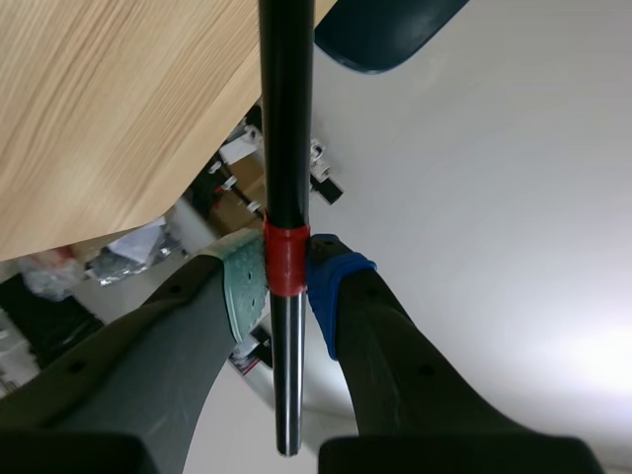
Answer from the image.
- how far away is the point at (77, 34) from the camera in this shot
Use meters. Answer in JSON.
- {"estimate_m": 0.20}
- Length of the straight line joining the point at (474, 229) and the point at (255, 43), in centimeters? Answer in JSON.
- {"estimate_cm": 138}
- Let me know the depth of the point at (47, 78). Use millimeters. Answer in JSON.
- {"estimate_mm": 211}
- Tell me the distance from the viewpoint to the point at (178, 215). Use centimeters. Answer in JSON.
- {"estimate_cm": 213}
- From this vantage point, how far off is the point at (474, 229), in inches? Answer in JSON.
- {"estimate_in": 60}
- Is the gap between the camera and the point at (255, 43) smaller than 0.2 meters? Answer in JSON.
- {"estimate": false}
